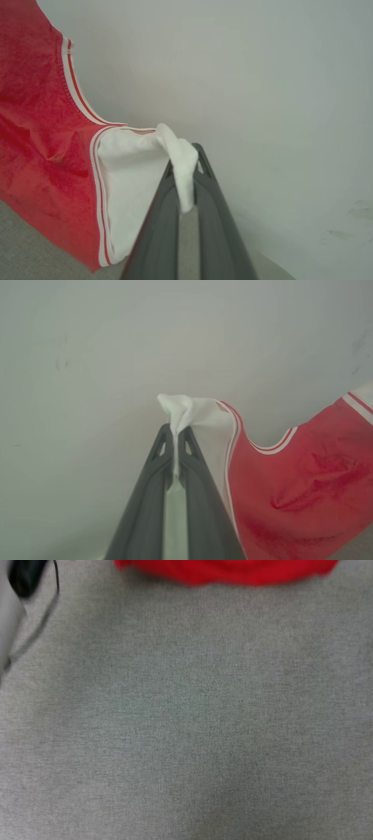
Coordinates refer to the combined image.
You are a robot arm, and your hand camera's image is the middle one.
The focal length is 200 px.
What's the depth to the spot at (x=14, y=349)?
roughly 9.5 in

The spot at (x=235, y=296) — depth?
roughly 12.2 in

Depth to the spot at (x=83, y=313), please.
roughly 9.9 in

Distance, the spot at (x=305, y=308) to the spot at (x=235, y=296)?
roughly 6.4 in

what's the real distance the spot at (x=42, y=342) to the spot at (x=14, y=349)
roughly 1.4 in

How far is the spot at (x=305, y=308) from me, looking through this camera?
roughly 14.4 in

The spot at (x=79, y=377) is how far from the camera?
roughly 11.2 in

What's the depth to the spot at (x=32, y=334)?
roughly 9.5 in

